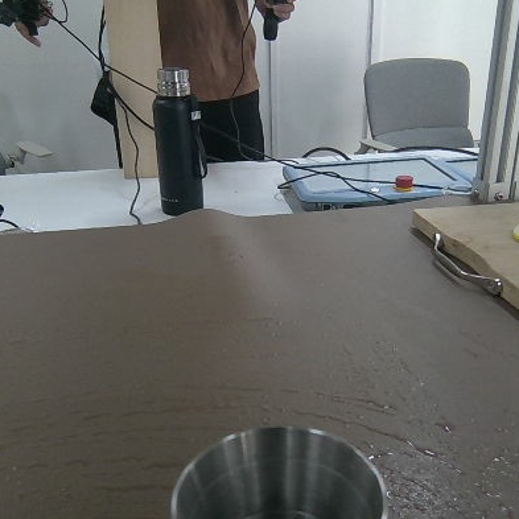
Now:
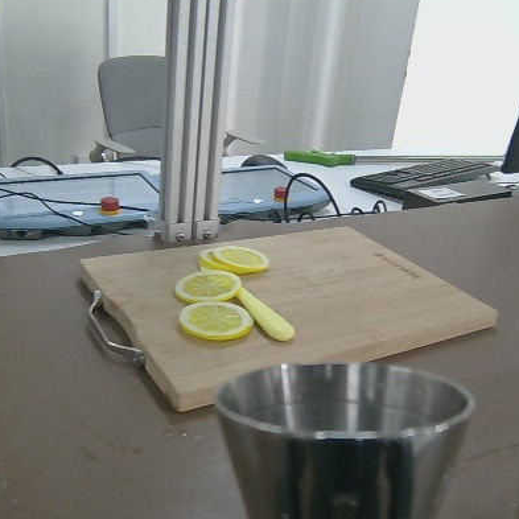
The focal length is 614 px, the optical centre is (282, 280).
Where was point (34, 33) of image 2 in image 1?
[305, 47]
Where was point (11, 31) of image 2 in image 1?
[286, 46]
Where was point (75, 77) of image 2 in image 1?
[339, 85]
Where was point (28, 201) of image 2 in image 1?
[331, 180]
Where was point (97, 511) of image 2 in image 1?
[496, 395]
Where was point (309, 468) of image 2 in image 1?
out of view
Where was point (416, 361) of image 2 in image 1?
out of view
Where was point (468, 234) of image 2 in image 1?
out of view
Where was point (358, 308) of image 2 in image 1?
out of view
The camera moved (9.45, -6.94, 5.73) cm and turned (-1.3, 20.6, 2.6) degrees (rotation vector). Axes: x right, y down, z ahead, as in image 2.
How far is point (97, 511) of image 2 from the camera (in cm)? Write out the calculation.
In image 1: (496, 395)
Lens distortion: small
Without the rotation = (496, 395) rotated by (1.3, -20.6, -2.6) degrees = (271, 370)
Disparity in x = 271 − 97 = 174 px
Pixels from centre = 271 − 282 = -11 px
Depth = (focal length × move right − pixels from centre × move ahead) ÷ disparity = (614 × 9.45 − (-11) × 5.73) ÷ 174 = (5802.3 − (-63.03)) ÷ 174 = 5865.33 ÷ 174 = 33.7 cm
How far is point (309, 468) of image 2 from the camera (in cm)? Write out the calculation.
In image 1: out of view, so can't triangulate
Estimated depth ≈ 14.1 cm
